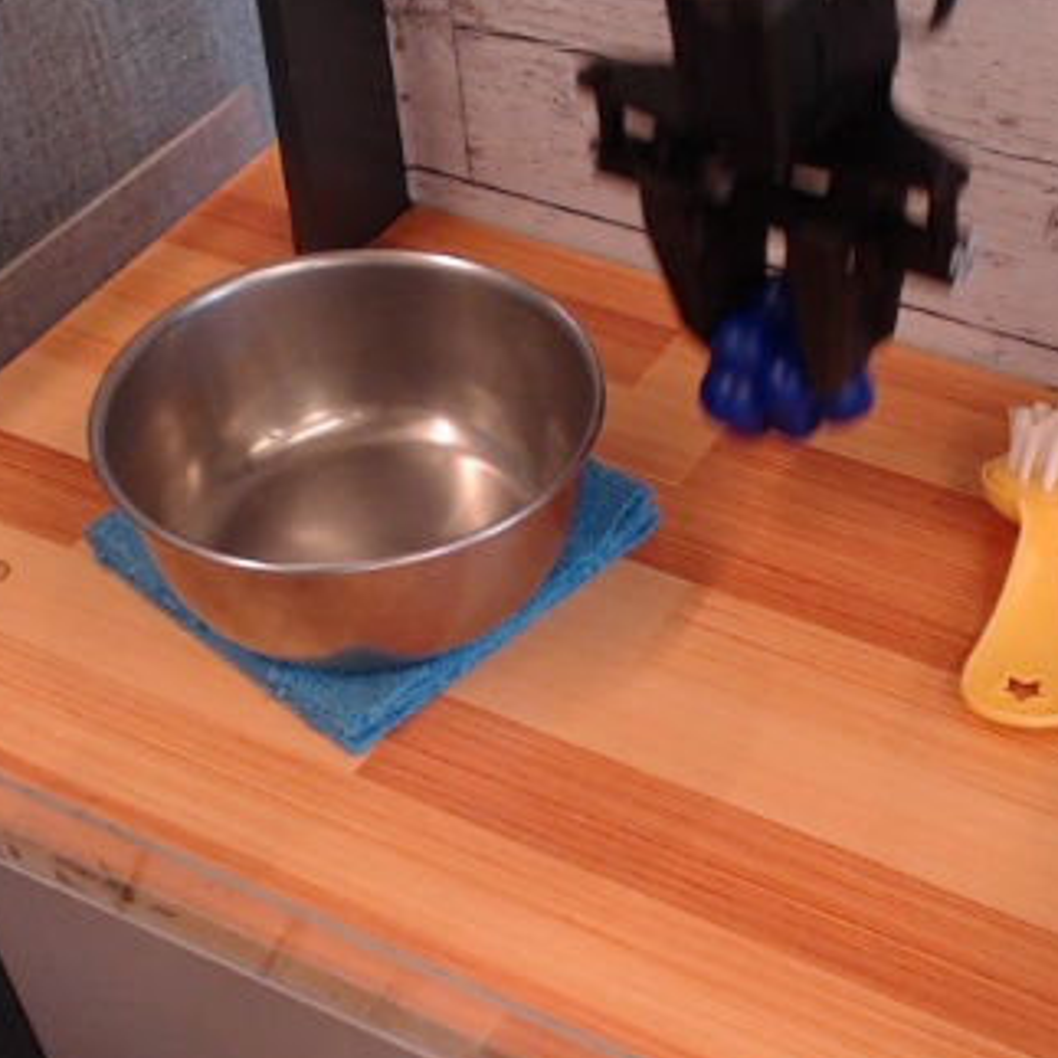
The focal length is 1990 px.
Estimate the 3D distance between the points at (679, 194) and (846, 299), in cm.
4.7
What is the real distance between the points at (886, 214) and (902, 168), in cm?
2.0
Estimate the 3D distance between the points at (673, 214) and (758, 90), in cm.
4.8
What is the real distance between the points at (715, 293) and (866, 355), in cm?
4.0
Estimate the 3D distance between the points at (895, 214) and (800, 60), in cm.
4.1
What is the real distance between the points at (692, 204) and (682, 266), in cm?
1.7
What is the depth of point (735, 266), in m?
0.486
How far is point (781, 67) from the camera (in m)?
0.415
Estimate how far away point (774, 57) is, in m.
0.413
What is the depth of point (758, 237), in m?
0.489
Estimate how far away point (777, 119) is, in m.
0.424
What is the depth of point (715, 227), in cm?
47.3
